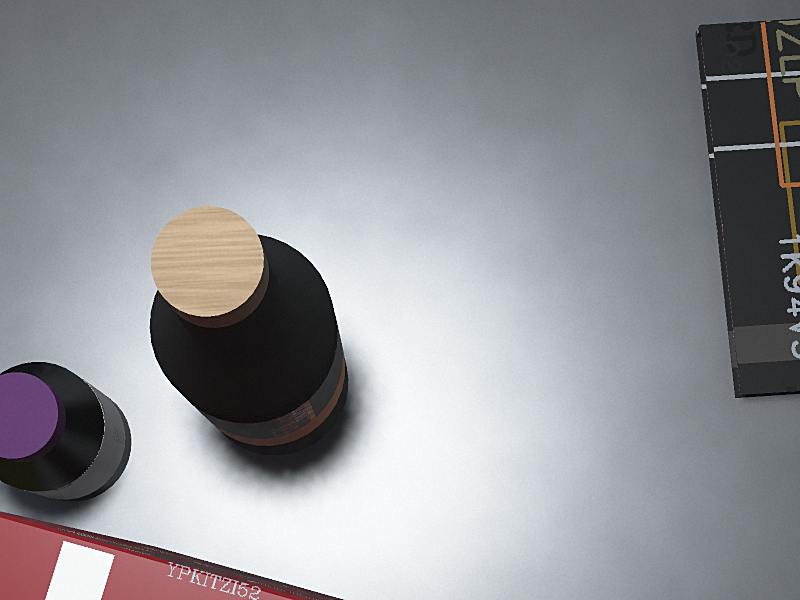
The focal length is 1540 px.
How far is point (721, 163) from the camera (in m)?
0.64
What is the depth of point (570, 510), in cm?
62.5
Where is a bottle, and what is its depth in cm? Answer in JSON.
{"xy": [246, 332], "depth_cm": 44.0}
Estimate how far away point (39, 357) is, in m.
0.64
